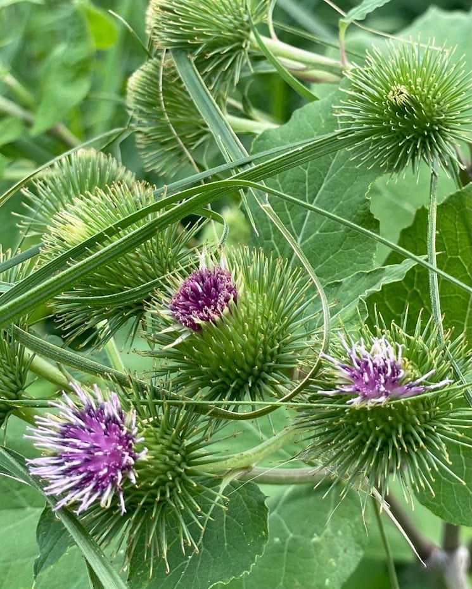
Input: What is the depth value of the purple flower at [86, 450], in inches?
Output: 7.2 in.
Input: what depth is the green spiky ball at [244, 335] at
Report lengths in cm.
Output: 19.5 cm.
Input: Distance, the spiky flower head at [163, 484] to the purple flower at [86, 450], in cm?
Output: 1.7 cm.
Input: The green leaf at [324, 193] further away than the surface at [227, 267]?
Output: Yes.
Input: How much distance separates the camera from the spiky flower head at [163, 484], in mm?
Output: 190 mm.
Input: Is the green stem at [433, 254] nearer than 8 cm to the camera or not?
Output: No.
